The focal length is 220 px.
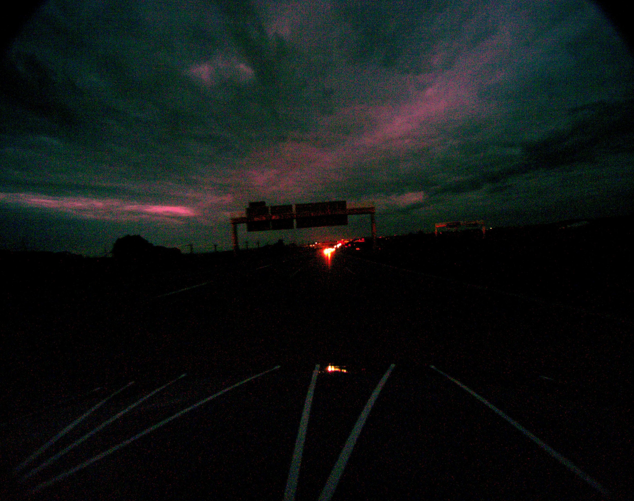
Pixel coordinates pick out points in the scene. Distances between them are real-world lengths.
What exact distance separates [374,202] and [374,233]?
5064 mm

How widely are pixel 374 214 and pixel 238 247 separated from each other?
24361 mm

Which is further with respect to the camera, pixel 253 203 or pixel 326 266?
pixel 253 203

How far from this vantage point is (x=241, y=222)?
1526 inches

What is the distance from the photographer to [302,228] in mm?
39428

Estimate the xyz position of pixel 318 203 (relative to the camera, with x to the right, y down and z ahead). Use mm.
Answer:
(93, -7855, 35735)

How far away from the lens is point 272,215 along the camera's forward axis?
38.4 meters

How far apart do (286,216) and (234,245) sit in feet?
34.8

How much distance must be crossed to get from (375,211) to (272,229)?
18.2 meters

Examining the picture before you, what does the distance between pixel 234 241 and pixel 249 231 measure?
3.18 m

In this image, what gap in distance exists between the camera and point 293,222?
3948cm

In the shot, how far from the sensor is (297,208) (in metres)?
39.2

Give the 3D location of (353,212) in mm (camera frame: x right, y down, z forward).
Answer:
(5882, -6835, 37335)

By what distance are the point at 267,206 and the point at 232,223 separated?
21.9ft

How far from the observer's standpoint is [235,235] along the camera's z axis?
3906 cm

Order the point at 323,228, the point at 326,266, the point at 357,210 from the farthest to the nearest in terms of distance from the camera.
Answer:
the point at 323,228, the point at 357,210, the point at 326,266

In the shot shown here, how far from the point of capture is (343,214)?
123ft

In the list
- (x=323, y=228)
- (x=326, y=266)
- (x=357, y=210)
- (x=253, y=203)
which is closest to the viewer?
(x=326, y=266)

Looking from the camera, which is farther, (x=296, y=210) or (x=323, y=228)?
(x=323, y=228)

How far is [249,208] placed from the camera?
131 ft

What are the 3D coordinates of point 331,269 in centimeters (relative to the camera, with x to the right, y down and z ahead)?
(106, 138, 1814)

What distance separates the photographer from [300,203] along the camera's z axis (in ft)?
129

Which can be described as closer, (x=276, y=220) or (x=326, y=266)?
(x=326, y=266)
